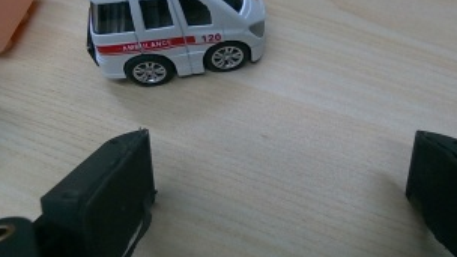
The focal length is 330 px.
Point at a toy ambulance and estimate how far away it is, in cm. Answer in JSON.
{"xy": [178, 9], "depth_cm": 10.1}
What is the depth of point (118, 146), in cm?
7.5
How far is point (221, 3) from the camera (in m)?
0.103
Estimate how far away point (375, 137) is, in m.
0.112
